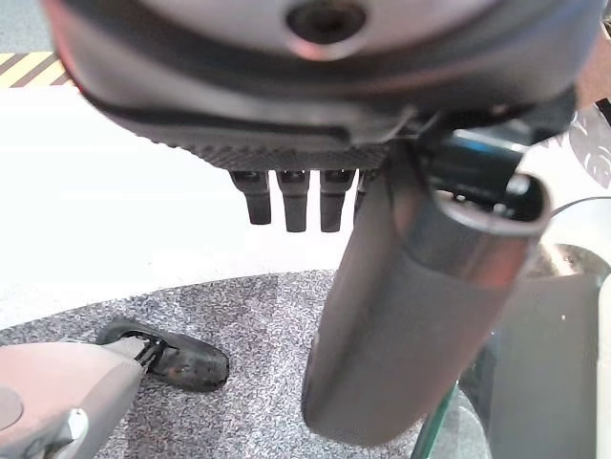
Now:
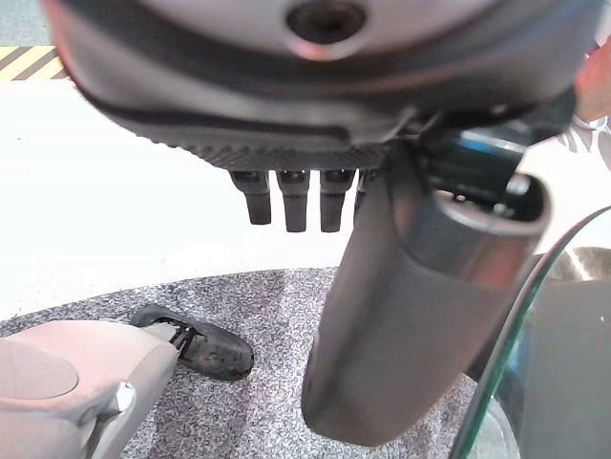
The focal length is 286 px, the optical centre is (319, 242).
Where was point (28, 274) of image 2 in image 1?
out of view
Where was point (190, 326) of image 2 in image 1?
[160, 339]
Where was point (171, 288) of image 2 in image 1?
[141, 300]
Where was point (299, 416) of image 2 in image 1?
[279, 423]
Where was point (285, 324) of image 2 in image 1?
[263, 331]
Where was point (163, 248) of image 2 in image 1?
[132, 258]
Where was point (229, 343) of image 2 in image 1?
[203, 354]
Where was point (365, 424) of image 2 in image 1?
on the gripper
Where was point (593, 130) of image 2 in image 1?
hidden
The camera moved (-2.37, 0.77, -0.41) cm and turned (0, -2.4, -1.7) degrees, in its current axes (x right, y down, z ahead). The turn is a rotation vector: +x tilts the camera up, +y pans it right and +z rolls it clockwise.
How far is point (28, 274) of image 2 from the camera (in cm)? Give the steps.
Same point in image 1: out of view, so can't triangulate
Depth by eye ≈ 43.4 cm
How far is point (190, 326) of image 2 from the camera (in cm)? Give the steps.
Same point in image 1: (160, 339)
Lens distortion: small
Without the rotation = (160, 339) rotated by (0, 2.4, 1.7) degrees = (173, 332)
Parallax in x = 173 − 190 = -17 px
Pixels from centre = 173 − 319 = -146 px
Depth = (focal length × move right − pixels from centre × move ahead) / parallax = (286 × (-2.37) − (-146) × (-0.41)) / (-17) = (-677.82 − 59.86) / (-17) = -737.68 / (-17) = 43.4 cm
